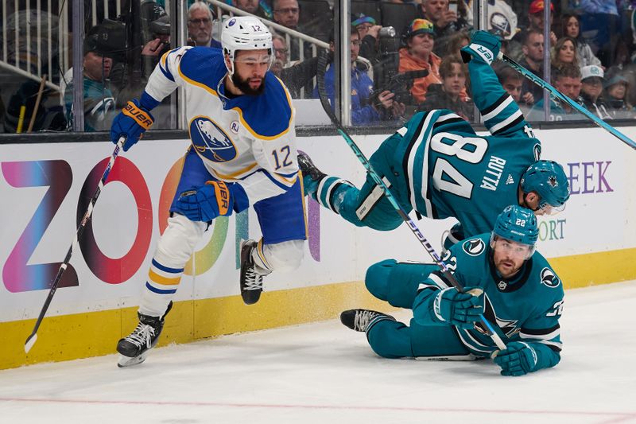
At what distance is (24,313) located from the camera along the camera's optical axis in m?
8.44

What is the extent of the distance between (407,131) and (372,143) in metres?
1.71

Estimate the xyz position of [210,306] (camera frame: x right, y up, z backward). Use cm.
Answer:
(-44, -39, -973)

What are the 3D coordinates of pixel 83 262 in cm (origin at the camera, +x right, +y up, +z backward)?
(-86, -18, -877)

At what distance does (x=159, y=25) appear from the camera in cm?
952

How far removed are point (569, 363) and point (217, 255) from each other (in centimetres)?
183

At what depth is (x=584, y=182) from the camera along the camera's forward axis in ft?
42.5

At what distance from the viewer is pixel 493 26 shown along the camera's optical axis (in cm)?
1236

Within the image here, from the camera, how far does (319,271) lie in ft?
34.8

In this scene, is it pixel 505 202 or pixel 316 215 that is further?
pixel 316 215

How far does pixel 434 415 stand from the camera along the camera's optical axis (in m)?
6.84

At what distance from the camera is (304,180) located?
32.6ft

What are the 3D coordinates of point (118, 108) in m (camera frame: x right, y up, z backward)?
(-0.78, 0.40, -9.27)

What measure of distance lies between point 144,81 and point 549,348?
7.40 feet

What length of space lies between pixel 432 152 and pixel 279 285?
1417 millimetres

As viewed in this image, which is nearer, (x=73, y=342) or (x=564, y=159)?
(x=73, y=342)

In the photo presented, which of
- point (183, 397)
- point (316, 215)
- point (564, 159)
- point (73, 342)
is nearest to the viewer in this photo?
point (183, 397)

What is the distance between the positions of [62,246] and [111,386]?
98cm

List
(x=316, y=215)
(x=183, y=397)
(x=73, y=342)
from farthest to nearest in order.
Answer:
1. (x=316, y=215)
2. (x=73, y=342)
3. (x=183, y=397)

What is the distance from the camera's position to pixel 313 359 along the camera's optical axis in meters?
8.82

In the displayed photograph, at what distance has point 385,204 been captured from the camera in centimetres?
942

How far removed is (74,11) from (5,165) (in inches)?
34.3
